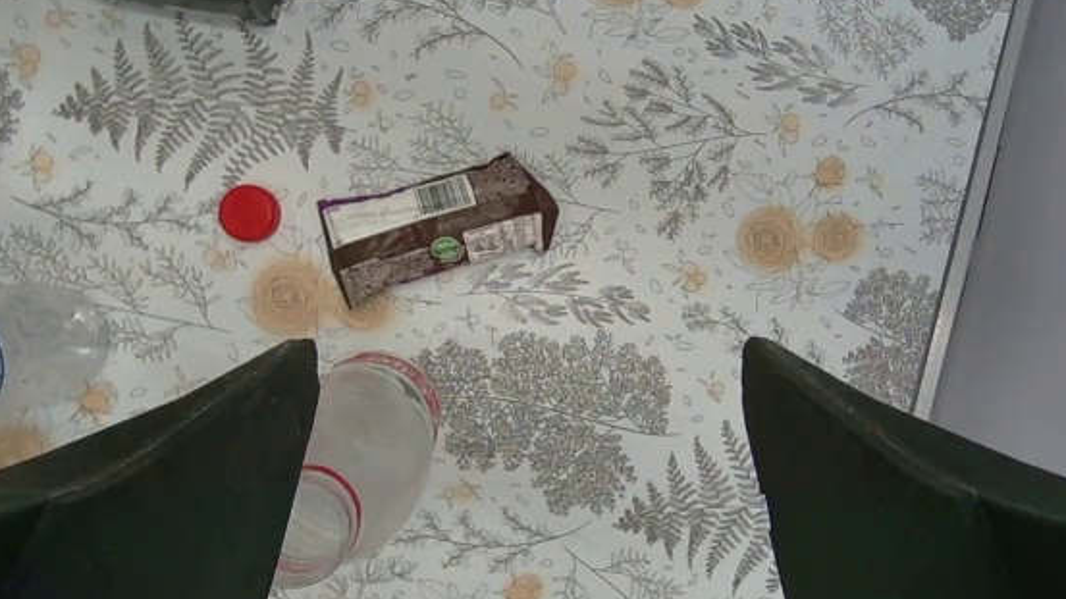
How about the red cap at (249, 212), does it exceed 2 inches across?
no
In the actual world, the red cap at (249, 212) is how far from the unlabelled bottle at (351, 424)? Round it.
8 inches
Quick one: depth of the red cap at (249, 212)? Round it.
16 inches
